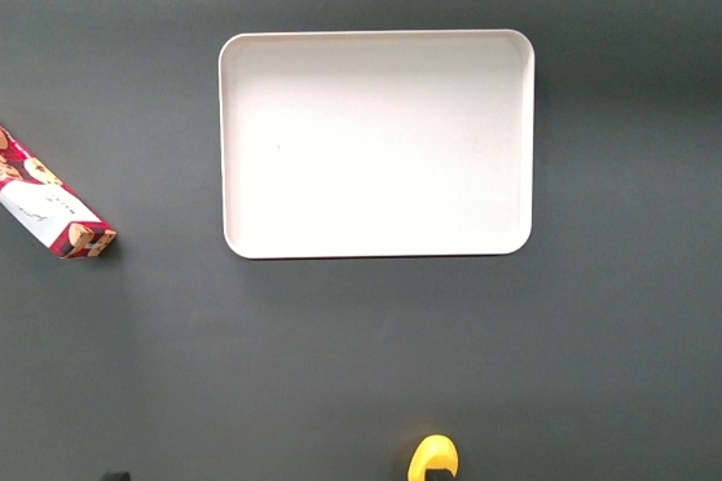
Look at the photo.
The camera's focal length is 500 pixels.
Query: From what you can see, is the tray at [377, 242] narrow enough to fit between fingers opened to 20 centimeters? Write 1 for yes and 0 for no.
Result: 0
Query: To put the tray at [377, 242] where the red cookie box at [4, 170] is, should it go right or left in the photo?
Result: left
